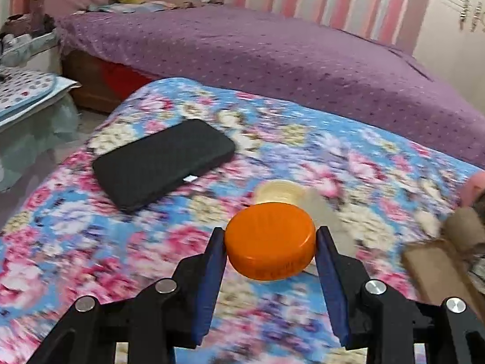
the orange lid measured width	4 cm
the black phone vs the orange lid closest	The orange lid
